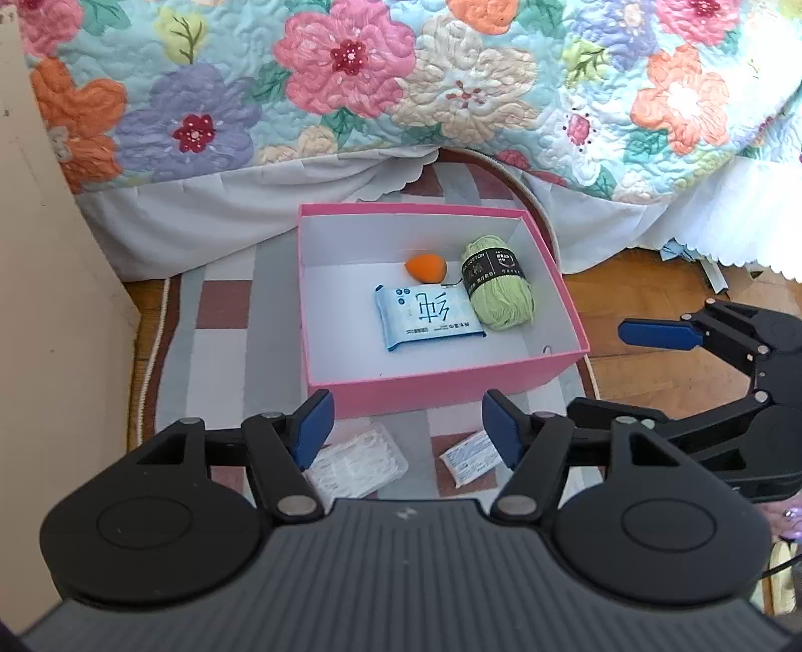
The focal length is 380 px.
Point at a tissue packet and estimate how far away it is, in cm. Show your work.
Pixel: (435, 311)
Endpoints: (381, 318), (470, 304)
Size in pixels = √((470 − 381)² + (318 − 304)²) = 90 px
Physical size ≈ 11.3 cm
Distance from the camera = focal length × physical size ÷ size in pixels = 380 × 11.3 ÷ 90 = 47.7 cm
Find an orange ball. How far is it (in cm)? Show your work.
Pixel: (427, 268)
Endpoints: (406, 268), (446, 268)
Size in pixels = 446 − 406 = 40 px
Physical size ≈ 5.1 cm
Distance from the camera = focal length × physical size ÷ size in pixels = 380 × 5.1 ÷ 40 = 48.4 cm
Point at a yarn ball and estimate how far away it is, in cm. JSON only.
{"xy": [502, 302], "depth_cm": 42.3}
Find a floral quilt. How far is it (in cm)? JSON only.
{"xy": [622, 100], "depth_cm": 33.9}
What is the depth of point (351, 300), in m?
0.453
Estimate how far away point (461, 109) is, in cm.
36.4
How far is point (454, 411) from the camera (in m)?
0.408
